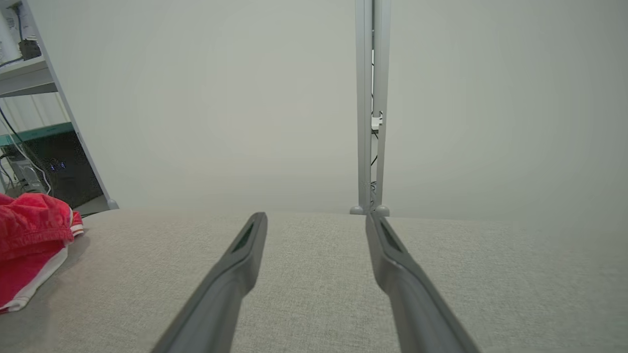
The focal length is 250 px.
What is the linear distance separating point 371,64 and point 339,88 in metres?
0.09

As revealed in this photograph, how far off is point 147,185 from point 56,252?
23.03 inches

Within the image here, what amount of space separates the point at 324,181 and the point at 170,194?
1.871 feet

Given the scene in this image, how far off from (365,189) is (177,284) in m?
0.53

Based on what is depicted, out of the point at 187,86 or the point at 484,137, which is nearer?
the point at 484,137

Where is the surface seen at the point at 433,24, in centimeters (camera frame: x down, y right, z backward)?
(-31.8, 24.9, -53.4)

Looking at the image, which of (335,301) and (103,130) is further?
(103,130)

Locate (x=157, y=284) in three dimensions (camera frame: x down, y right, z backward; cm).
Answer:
(12.8, -18.5, -27.6)

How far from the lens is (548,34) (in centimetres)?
48.8

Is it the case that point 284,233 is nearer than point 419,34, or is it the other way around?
point 284,233

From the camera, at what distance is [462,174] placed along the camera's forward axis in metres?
0.62

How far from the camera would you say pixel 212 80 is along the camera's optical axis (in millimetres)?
687

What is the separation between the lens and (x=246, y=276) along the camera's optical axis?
7.8 cm

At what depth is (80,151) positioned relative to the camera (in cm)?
160.5

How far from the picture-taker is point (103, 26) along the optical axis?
696mm

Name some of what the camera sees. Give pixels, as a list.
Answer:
- garment (24, 247)

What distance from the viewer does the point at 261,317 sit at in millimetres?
223

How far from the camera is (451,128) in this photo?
59.4 cm
